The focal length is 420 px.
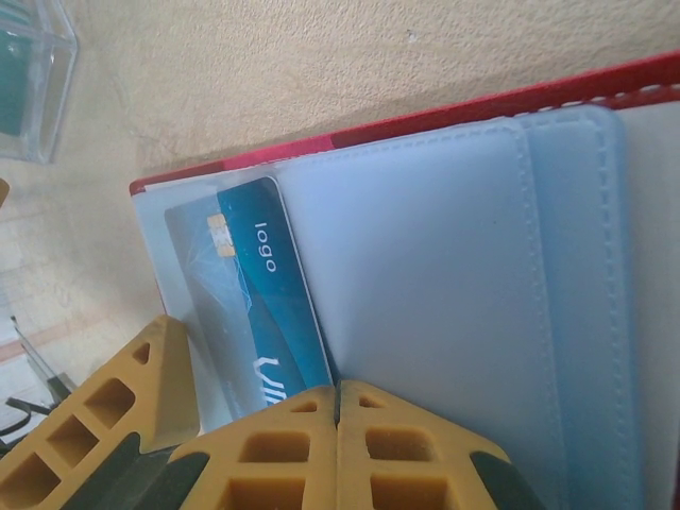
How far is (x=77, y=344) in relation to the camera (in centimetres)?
34.2

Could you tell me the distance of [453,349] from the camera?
7.3 cm

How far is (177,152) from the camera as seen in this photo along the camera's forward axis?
0.130 metres

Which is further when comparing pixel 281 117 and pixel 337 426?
pixel 281 117

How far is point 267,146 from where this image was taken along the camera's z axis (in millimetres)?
100

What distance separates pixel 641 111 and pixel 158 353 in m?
0.123

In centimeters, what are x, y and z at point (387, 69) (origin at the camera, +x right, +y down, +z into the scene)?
(0.9, -3.2, 7.2)

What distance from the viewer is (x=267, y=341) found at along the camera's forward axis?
0.346 ft

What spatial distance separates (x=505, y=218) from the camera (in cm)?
5.9

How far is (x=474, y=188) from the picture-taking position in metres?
0.061

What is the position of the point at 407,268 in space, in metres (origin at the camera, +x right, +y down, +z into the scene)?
(0.012, 0.003, 0.073)

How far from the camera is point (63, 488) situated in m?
0.097

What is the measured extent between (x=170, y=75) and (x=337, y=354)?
0.091 meters

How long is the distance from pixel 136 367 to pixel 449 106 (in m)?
0.107

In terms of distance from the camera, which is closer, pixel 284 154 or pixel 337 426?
pixel 337 426

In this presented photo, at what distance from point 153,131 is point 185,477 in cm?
11.4

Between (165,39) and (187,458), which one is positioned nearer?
(187,458)
